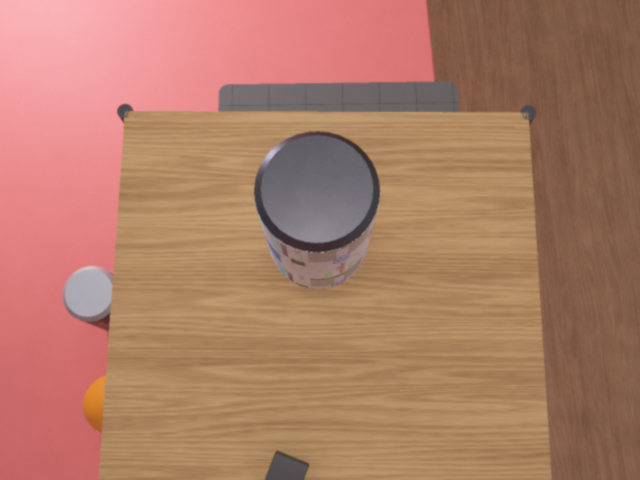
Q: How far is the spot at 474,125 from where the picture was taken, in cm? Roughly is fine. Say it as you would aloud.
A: Fifty-two centimetres.
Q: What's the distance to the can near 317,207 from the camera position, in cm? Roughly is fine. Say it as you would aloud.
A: Thirty-eight centimetres.
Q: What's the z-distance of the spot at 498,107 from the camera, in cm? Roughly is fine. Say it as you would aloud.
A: One hundred seventy-seven centimetres.
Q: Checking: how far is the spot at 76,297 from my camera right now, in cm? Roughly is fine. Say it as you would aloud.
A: Seventy centimetres.
